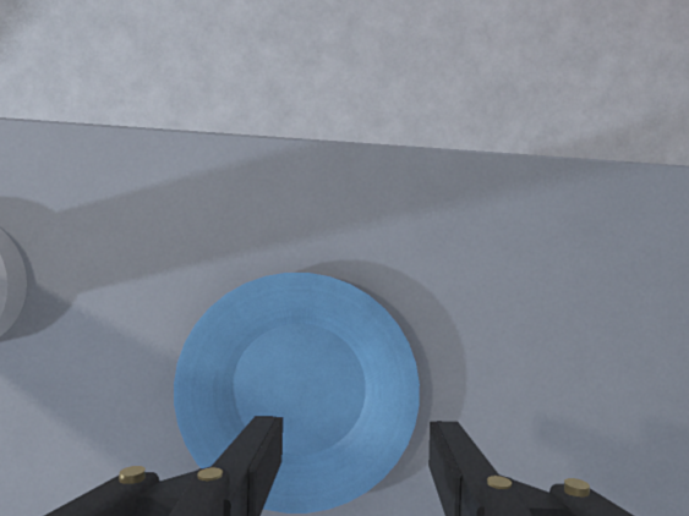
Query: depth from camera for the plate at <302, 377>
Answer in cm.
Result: 30.7 cm
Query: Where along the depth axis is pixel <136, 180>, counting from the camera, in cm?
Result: 30.8 cm
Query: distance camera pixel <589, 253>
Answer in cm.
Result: 30.5 cm
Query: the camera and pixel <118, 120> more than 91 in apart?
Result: no
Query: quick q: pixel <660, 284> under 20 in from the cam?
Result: yes
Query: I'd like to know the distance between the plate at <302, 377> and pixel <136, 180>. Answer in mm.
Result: 167 mm
